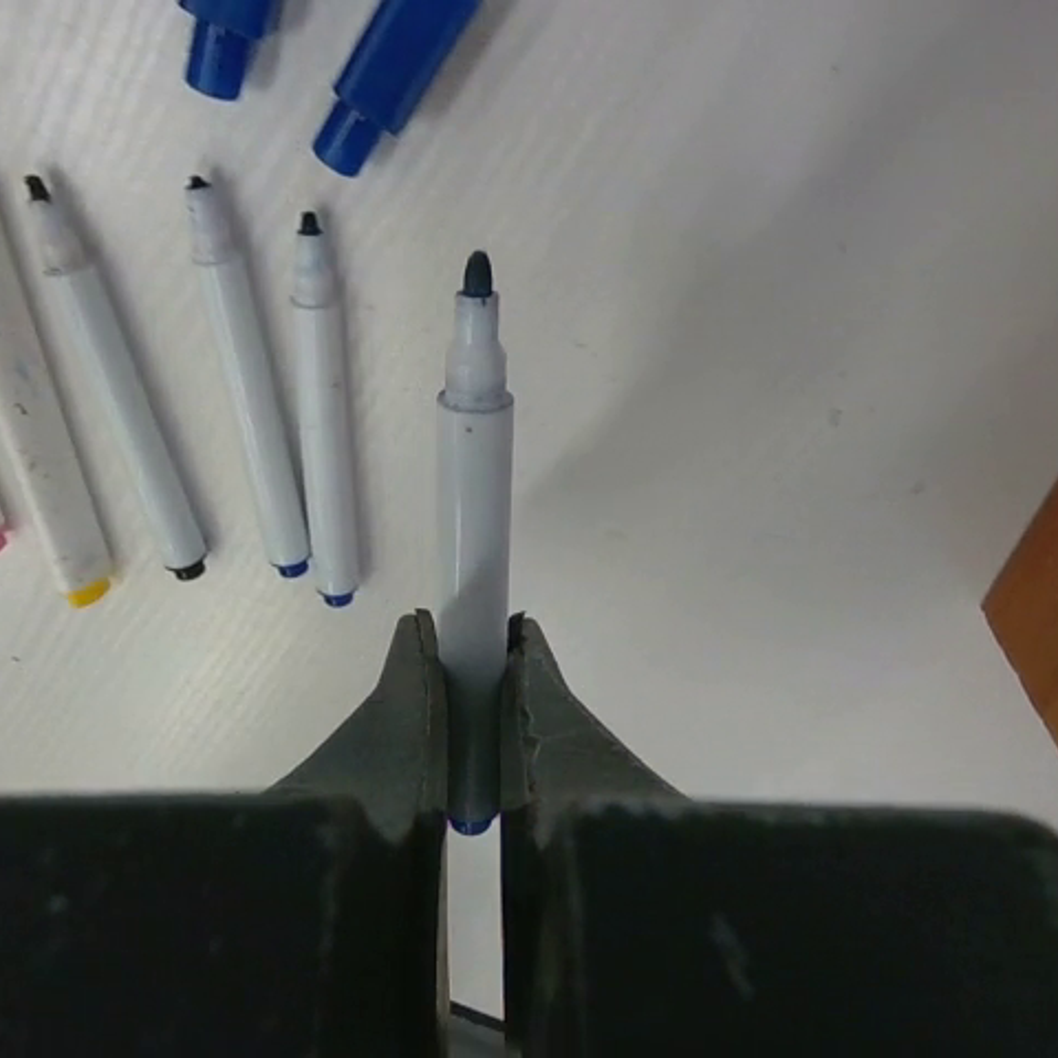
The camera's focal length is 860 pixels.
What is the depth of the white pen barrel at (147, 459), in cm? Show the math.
Real span ≈ 6.5 cm
Opposite edges: (72, 273), (191, 567)
Span in pixels = √((191 - 72)² + (567 - 273)²) = 317 px
Depth = focal length · real span / span in pixels = 860 · 6.5 / 317 = 17.6 cm
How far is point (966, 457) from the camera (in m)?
0.17
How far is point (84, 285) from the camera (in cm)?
15.5
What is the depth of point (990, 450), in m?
0.17
